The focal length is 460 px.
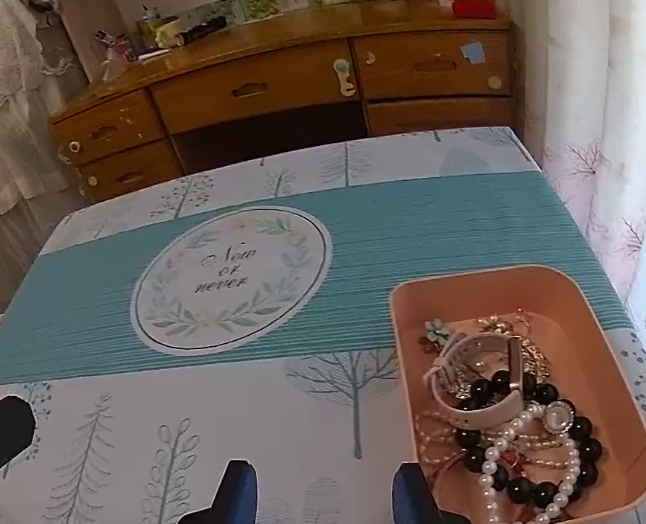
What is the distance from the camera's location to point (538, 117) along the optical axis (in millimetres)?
750

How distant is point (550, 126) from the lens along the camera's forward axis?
0.68 metres

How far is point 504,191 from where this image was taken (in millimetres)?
445

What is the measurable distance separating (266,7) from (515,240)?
4.433ft

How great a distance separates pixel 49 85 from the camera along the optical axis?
1176 mm

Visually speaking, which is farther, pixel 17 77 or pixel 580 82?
pixel 17 77

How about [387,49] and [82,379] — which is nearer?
[82,379]

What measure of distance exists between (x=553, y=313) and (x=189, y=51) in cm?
121.0

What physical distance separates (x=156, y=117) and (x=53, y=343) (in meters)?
0.82

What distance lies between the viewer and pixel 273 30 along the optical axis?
1.11 meters

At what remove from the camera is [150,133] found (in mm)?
1117

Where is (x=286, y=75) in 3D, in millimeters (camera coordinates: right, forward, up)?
(-81, 990, 435)

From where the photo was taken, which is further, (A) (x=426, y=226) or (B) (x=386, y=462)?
(A) (x=426, y=226)

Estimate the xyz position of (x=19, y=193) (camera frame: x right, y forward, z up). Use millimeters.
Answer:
(-883, 1131, 256)

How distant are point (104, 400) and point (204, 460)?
0.408 feet

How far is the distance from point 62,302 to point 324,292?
317 millimetres

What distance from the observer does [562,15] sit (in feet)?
1.78

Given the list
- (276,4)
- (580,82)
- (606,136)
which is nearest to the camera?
(606,136)

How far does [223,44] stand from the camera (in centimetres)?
111.2

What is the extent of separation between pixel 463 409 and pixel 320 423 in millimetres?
95

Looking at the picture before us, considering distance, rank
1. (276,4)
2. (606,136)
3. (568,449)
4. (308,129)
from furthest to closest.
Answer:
(276,4) → (308,129) → (606,136) → (568,449)

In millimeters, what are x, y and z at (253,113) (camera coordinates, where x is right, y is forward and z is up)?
(-164, 1065, 368)

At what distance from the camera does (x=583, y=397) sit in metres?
0.25
